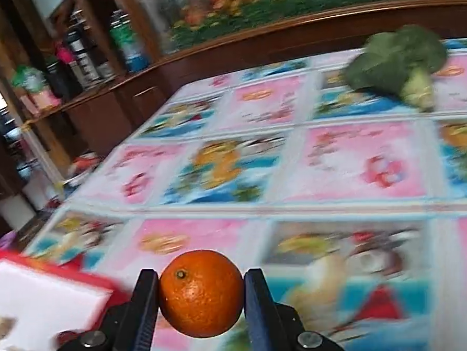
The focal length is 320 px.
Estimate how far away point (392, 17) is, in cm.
84.3
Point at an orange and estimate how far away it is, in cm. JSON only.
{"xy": [201, 286], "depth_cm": 10.7}
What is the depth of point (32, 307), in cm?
27.6
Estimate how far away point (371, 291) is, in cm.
17.1
